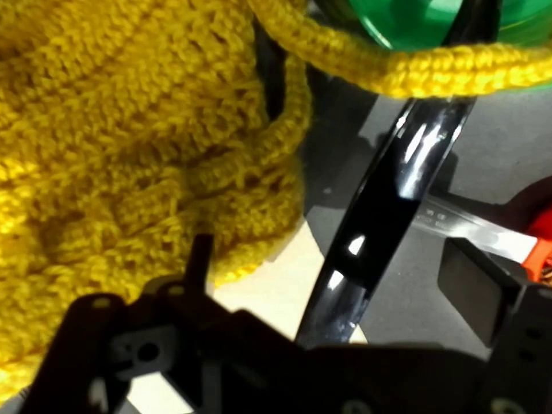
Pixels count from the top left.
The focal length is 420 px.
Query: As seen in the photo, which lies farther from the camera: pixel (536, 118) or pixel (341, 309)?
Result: pixel (536, 118)
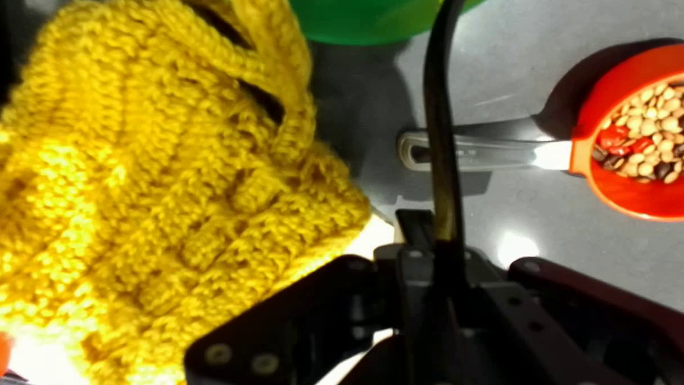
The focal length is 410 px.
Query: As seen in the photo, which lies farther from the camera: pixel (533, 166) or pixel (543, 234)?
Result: pixel (543, 234)
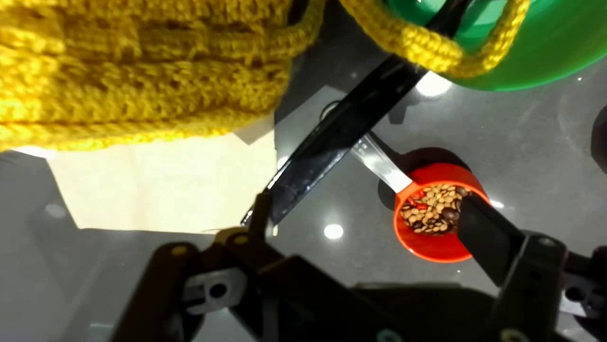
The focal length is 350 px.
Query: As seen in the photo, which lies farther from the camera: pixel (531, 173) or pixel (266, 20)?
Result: pixel (531, 173)
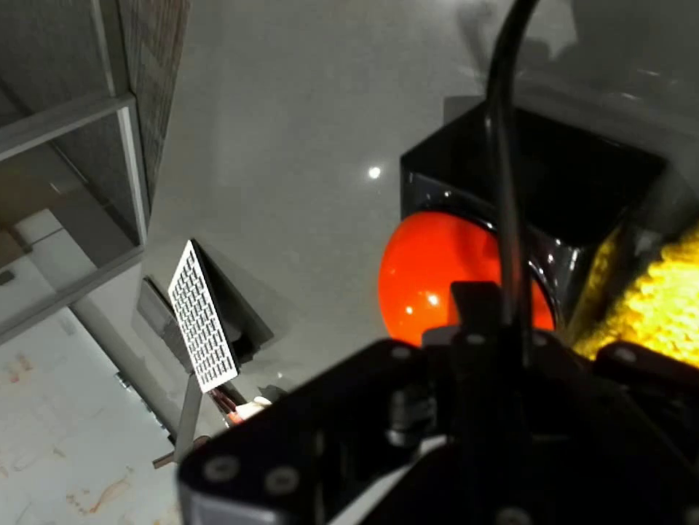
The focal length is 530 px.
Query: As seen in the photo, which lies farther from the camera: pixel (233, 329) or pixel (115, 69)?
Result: pixel (115, 69)
